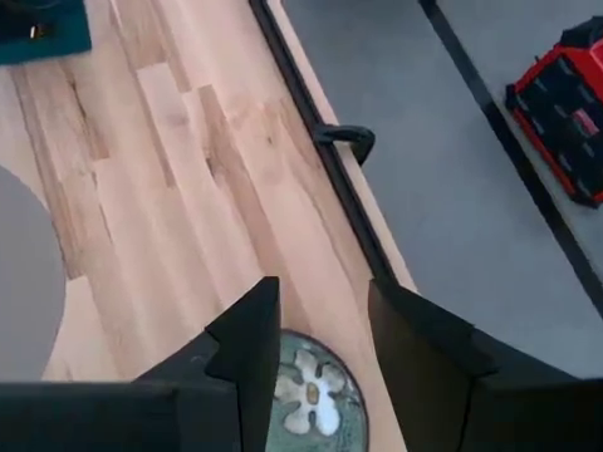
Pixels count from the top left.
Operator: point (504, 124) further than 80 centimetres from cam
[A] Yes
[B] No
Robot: A
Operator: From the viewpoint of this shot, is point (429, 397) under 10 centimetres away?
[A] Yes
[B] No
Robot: A
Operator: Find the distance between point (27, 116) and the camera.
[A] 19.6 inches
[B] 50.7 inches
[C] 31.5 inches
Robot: A
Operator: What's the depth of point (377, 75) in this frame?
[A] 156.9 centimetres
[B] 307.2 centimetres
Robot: A
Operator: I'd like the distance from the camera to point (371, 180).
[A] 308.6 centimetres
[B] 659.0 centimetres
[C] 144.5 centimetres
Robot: C
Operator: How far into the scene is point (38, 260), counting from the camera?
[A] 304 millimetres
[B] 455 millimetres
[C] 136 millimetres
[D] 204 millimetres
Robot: B
